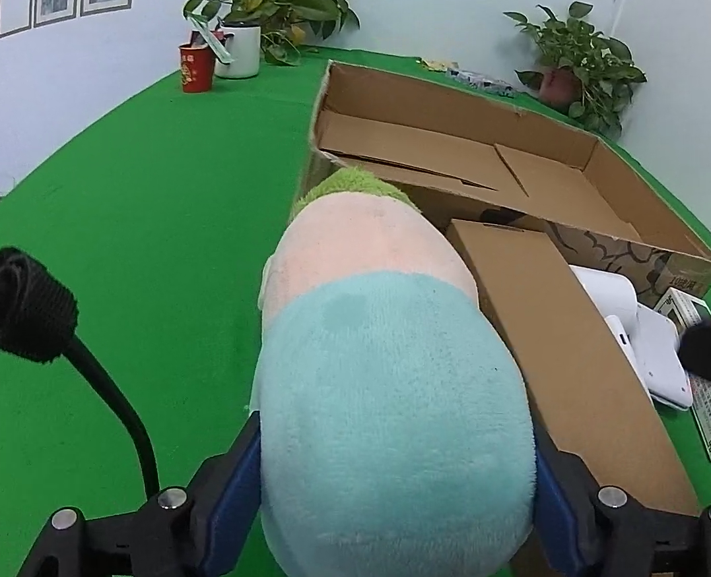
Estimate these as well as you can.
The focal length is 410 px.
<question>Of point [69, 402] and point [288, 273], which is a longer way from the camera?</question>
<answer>Point [69, 402]</answer>
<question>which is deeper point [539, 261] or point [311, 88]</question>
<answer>Point [311, 88]</answer>
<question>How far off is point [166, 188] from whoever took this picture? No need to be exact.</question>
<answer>Around 14 inches</answer>
